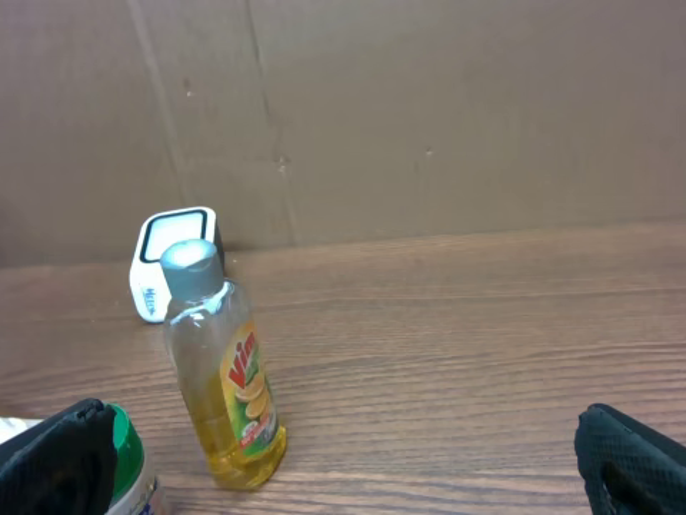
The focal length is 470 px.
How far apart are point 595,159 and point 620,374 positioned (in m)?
0.301

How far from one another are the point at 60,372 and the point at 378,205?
40.0 centimetres

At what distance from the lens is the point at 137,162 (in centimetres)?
63.7

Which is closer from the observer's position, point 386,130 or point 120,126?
point 386,130

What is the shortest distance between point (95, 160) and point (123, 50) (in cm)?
15.9

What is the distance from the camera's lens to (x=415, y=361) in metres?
0.395

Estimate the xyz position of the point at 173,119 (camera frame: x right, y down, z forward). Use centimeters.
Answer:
(-21.8, -17.8, 60.2)

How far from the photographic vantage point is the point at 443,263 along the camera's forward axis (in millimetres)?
547

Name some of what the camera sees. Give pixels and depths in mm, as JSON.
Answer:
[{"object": "scanner", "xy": [149, 286], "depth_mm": 496}, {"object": "bottle", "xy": [230, 374], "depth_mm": 270}]

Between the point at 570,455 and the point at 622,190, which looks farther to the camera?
the point at 622,190

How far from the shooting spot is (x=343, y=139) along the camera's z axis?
0.580 m

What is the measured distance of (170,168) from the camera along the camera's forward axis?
2.080 ft

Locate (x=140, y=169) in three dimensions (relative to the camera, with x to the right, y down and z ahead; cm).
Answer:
(-27.6, -12.1, 64.1)

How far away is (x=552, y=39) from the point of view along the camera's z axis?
1.627ft

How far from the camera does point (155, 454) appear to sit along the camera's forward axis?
1.125 ft

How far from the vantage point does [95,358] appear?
1.539 feet

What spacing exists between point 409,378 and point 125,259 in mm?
506

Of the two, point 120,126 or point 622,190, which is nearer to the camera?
point 622,190
